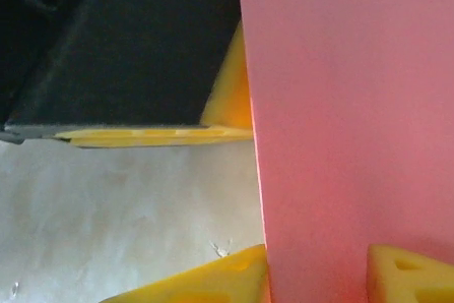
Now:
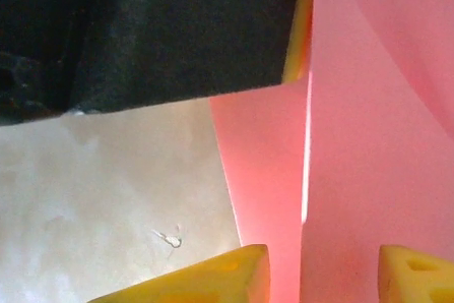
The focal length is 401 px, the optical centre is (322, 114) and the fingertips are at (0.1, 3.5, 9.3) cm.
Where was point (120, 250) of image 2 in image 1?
[180, 256]
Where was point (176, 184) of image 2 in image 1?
[234, 197]
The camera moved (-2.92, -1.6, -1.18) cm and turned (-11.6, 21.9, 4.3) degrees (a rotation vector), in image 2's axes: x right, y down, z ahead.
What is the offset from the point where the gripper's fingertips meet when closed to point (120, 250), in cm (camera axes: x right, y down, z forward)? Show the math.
Same point in image 1: (180, 256)
Lens distortion: small
Corrected for the turn = (180, 256) rotated by (11.6, -21.9, -4.3) degrees = (-3, 209)
Parallax in x = -3 - 120 = -123 px
Pixels from centre = -3 - 322 = -325 px
Depth = (focal length * move right - pixels from centre * move ahead) / parallax = (401 * (-2.92) - (-325) * (-1.18)) / (-123) = (-1170.92 - 383.5) / (-123) = -1554.42 / (-123) = 12.6 cm
Right of the camera = (x - centre x) * depth / focal length = (120 - 322) * 12.6 / 401 = -6.3 cm
Down from the camera = (y - centre y) * depth / focal length = (250 - 114) * 12.6 / 401 = 4.3 cm
From the fingertips = (right, down, depth) - fingertips = (-6.3, 4.3, 12.6) - (0.1, 3.5, 9.3) = (-6.4, 0.8, 3.3) cm
Is that point where the fingertips would close? no
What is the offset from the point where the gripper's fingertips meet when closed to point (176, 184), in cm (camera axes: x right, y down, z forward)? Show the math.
Same point in image 1: (234, 197)
Lens distortion: small
Corrected for the turn = (234, 197) rotated by (11.6, -21.9, -4.3) degrees = (58, 135)
Parallax in x = 58 - 176 = -118 px
Pixels from centre = 58 - 322 = -264 px
Depth = (focal length * move right - pixels from centre * move ahead) / parallax = (401 * (-2.92) - (-264) * (-1.18)) / (-118) = (-1170.92 - 311.52) / (-118) = -1482.44 / (-118) = 12.6 cm
Right of the camera = (x - centre x) * depth / focal length = (176 - 322) * 12.6 / 401 = -4.6 cm
Down from the camera = (y - centre y) * depth / focal length = (184 - 114) * 12.6 / 401 = 2.2 cm
From the fingertips = (right, down, depth) - fingertips = (-4.6, 2.2, 12.6) - (0.1, 3.5, 9.3) = (-4.7, -1.3, 3.3) cm
Is that point where the fingertips would close? no
